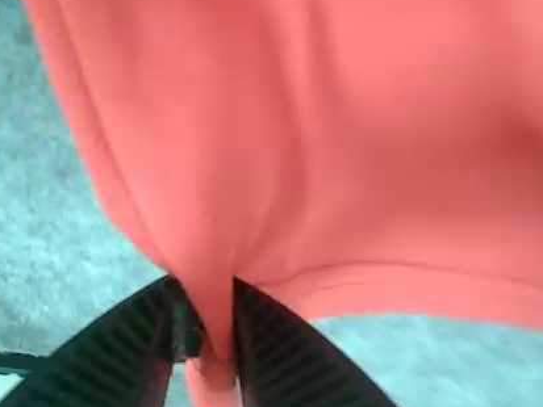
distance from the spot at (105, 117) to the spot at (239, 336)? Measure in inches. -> about 2.3 inches
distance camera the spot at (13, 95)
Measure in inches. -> about 5.5 inches
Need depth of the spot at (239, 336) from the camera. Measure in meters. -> about 0.114 meters
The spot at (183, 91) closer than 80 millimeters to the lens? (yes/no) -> no
